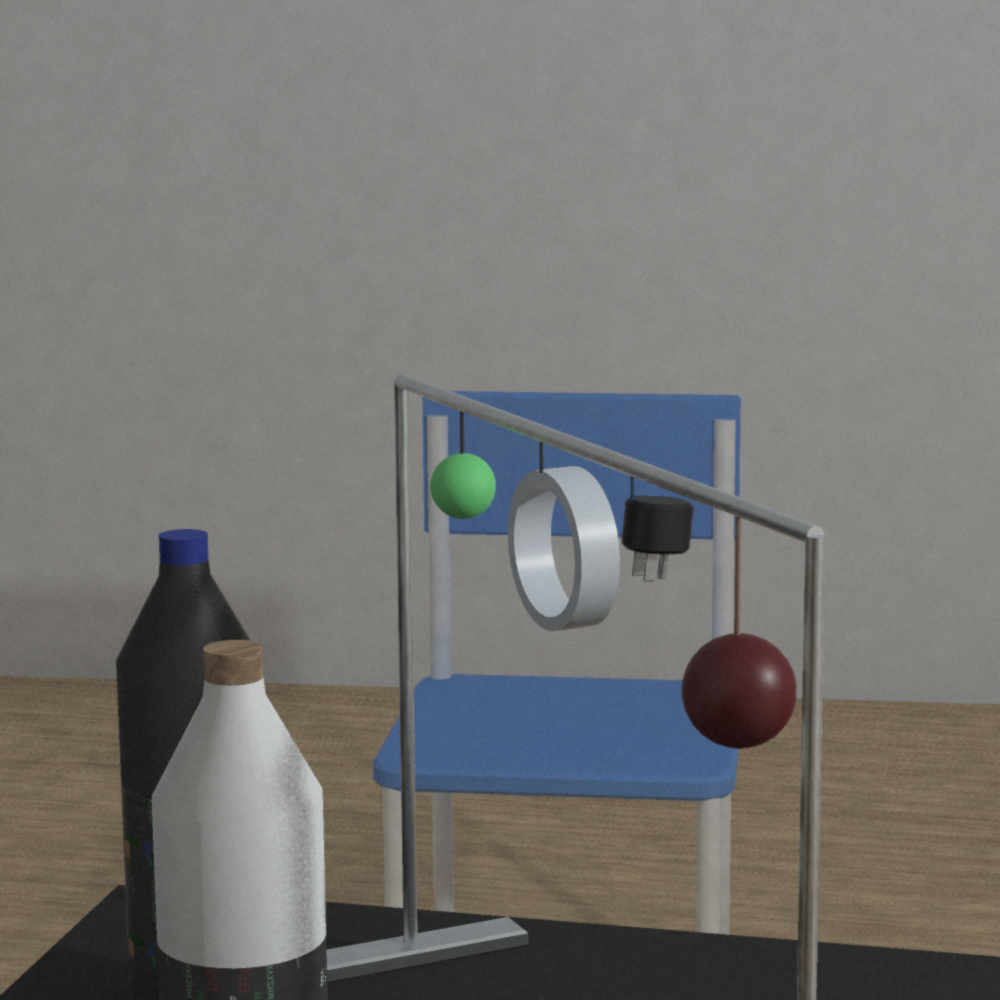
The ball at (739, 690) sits 1.2 m from the camera.
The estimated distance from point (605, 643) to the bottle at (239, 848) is 3.7 m.
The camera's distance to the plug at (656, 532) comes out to 1.3 m.
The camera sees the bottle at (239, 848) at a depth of 1.2 m.
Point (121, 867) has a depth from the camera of 4.0 m.
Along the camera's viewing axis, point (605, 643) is 4.9 m out.
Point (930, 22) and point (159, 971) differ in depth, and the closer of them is point (159, 971).
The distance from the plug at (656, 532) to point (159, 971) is 0.3 m.
